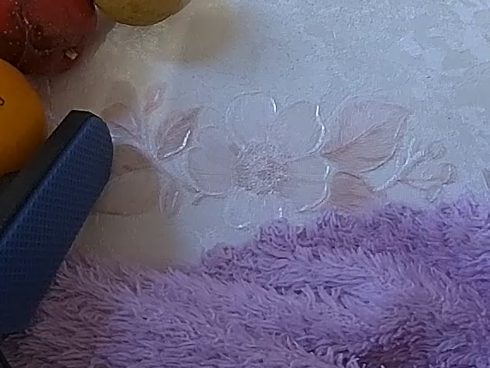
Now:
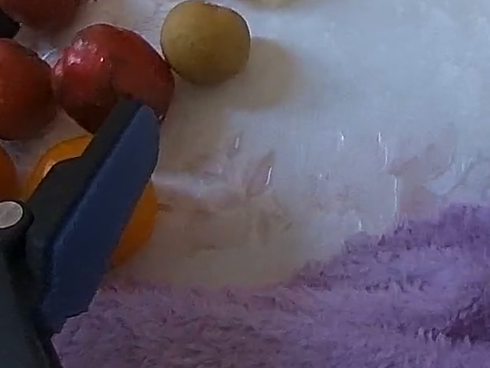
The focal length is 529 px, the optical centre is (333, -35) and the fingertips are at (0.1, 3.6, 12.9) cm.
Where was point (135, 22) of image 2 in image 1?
out of view
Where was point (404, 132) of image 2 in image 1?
[347, 110]
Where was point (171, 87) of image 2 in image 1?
[91, 23]
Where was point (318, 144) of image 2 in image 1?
[247, 110]
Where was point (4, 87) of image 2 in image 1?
out of view
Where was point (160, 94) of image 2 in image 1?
[76, 28]
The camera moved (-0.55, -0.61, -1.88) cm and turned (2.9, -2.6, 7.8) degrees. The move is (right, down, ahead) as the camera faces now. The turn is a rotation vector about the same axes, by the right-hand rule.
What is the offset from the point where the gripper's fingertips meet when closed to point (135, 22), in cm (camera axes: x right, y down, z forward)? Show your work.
Same point in image 1: out of view, so can't triangulate
Depth: about 16.6 cm
Right of the camera: about -6.6 cm
Down from the camera: about 1.9 cm
From the fingertips = (right, down, depth) - fingertips = (-6.6, 1.9, 16.6) - (0.1, 3.6, 12.9) = (-6.7, -1.7, 3.7) cm
Would the fingertips close on that exact spot? no
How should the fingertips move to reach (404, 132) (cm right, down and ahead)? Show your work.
Same point in image 1: (347, 110)
Lens distortion: too large to triangulate
Depth: about 13.4 cm
Right of the camera: about 1.9 cm
Down from the camera: about 4.4 cm
From the fingertips = (right, down, depth) - fingertips = (1.9, 4.4, 13.4) - (0.1, 3.6, 12.9) = (1.8, 0.8, 0.5) cm
Would the fingertips close on that exact spot? yes
